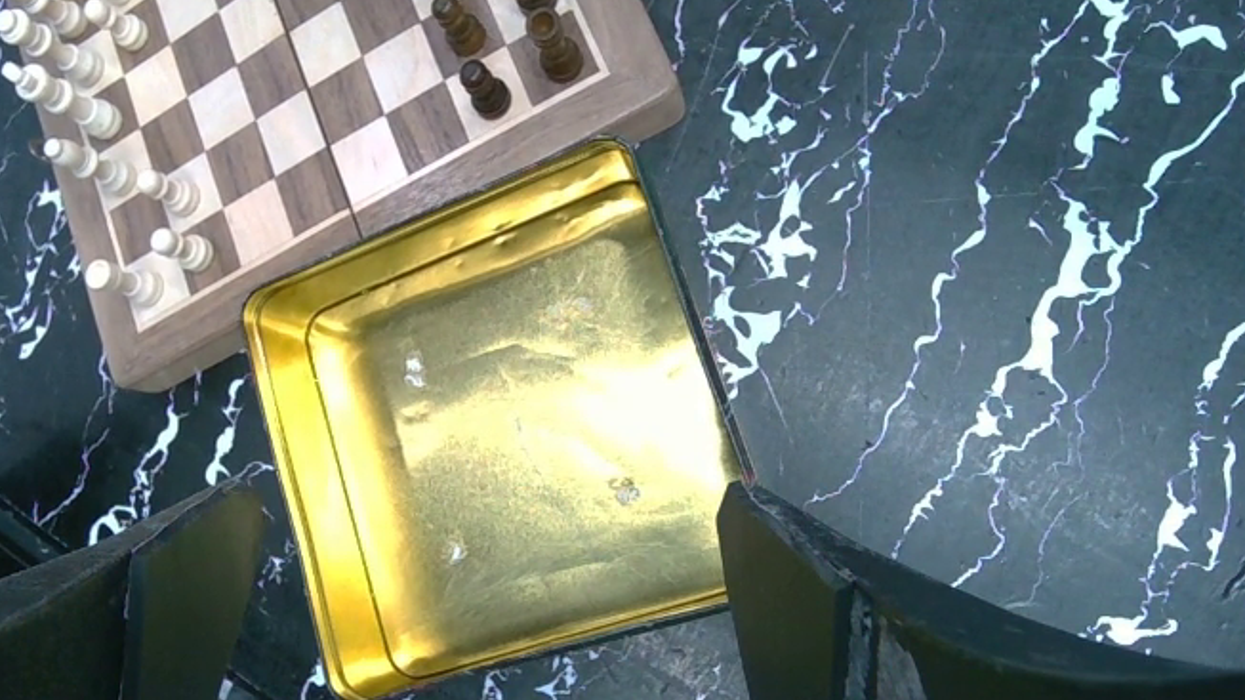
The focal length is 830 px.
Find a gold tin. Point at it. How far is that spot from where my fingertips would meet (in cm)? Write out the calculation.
Where the fingertips would meet: at (483, 501), depth ≈ 14.9 cm
Gold tin: at (506, 462), depth ≈ 34.7 cm
Ahead = object depth - fingertip depth = 34.7 - 14.9 = 19.8 cm
Right of the fingertips ≈ -0.1 cm
Down from the fingertips ≈ 0.7 cm
Straight-line distance = sqrt(ahead^2 + right^2 + down^2) = sqrt(19.8^2 + (-0.1)^2 + 0.7^2) = 19.8 cm
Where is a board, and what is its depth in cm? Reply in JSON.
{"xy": [286, 98], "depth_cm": 37.0}
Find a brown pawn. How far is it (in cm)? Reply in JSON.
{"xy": [489, 94], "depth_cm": 32.7}
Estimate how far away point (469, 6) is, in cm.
34.7
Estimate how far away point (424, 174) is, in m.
0.34
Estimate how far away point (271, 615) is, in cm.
37.8
